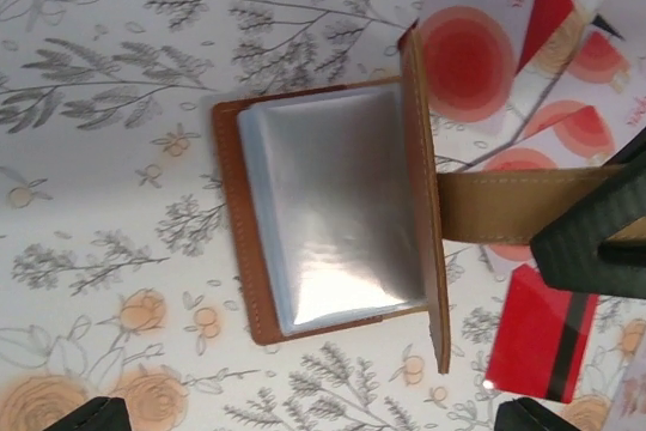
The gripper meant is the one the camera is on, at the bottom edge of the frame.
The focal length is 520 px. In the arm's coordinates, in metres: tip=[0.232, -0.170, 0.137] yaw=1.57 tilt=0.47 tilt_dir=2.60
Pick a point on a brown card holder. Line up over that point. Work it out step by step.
Brown card holder: pixel (485, 206)
Where the gripper would land: (239, 306)
Error right in the picture ≈ 0.058 m
Error up in the picture ≈ 0.040 m
Picture right, in the arm's axes = (cos(yaw), sin(yaw)) = (cos(1.57), sin(1.57)) = (0.001, 1.000)
Picture up, in the arm's axes = (-sin(yaw), cos(yaw)) = (-1.000, 0.001)
Move = error right × picture right + error up × picture up = 0.058 × (0.001, 1.000) + 0.040 × (-1.000, 0.001) = (-0.040, 0.058) m
New position = tip + move = (0.232, -0.170) + (-0.040, 0.058) = (0.192, -0.112) m
Distance to move = √((-0.040)² + 0.058²) = 0.070 m
Lined up before moving (within 0.02 m)? 0.070 ≥ 0.02, so no
